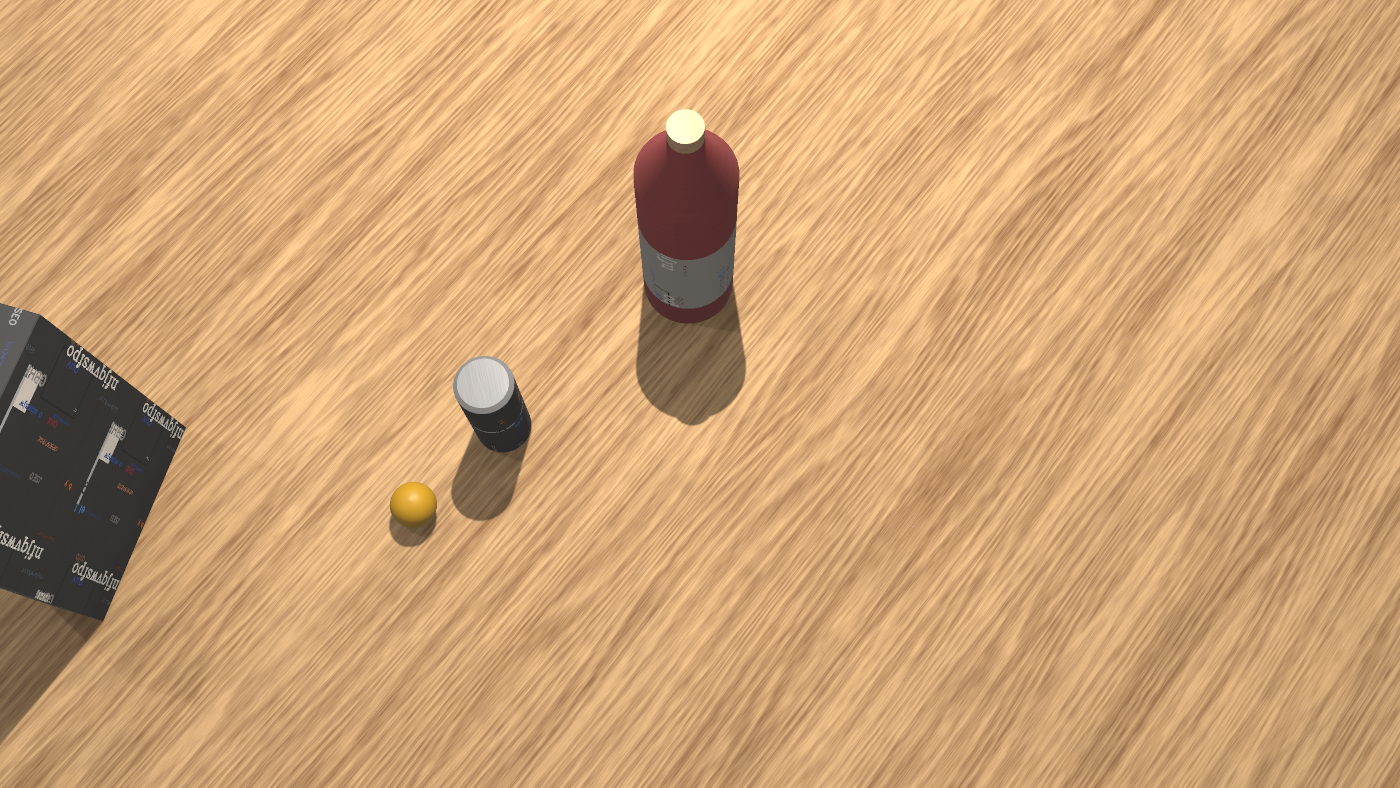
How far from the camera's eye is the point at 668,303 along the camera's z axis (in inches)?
50.12

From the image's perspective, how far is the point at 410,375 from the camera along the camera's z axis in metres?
1.296

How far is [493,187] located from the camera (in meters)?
1.358

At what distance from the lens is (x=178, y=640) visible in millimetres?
1218

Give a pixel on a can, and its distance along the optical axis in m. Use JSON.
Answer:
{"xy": [492, 403], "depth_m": 1.147}

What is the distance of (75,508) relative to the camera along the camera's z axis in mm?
1121

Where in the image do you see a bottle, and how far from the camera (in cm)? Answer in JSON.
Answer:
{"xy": [687, 218], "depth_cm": 108.9}

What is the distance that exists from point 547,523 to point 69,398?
42.2 cm

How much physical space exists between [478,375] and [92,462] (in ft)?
1.084

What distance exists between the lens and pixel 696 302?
1.262m

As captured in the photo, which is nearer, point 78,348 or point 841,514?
point 78,348

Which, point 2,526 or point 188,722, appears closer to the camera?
point 2,526

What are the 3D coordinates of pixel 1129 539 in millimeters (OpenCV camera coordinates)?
(401, 136, 1248)

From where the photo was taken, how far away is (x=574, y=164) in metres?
1.366

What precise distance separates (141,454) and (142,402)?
0.177ft

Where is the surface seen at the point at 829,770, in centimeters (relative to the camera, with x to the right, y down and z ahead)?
(11.5, 33.3, 118.4)

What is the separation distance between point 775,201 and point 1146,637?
1.801 feet

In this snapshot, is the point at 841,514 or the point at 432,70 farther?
the point at 432,70

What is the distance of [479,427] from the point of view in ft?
3.919
